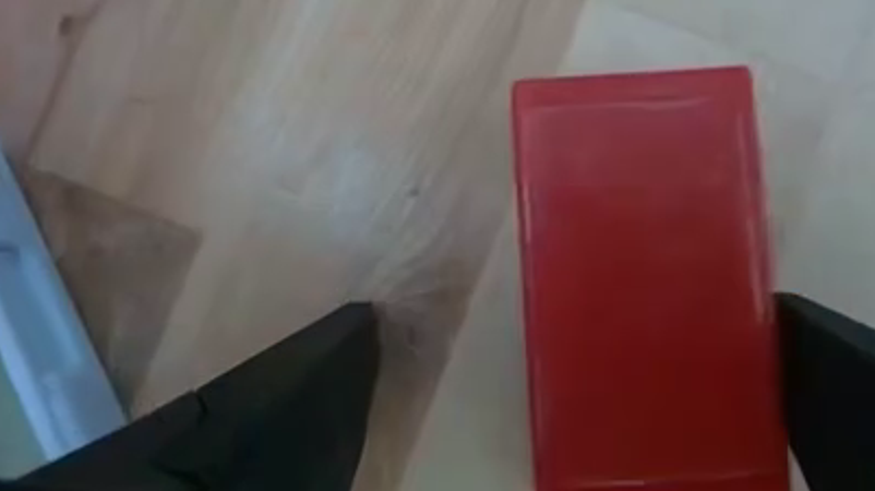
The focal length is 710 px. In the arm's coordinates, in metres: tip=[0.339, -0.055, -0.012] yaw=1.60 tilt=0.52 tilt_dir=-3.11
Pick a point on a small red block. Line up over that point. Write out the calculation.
Small red block: pixel (651, 300)
Where the gripper would land: (578, 322)
Gap right in the picture ≈ 0.008 m
Gap up in the picture ≈ 0.003 m
Picture right, in the arm's axes = (cos(yaw), sin(yaw)) = (cos(1.60), sin(1.60)) = (-0.029, 1.000)
Picture up, in the arm's axes = (-sin(yaw), cos(yaw)) = (-1.000, -0.029)
Move = gap right · picture right + gap up · picture up = 0.008 · (-0.029, 1.000) + 0.003 · (-1.000, -0.029) = (-0.003, 0.008) m
Target = tip + move = (0.339, -0.055) + (-0.003, 0.008) = (0.336, -0.047) m
Distance to move = √((-0.003)² + 0.008²) = 0.009 m
Already lined up (within 0.02 m)? 0.009 < 0.02, so yes
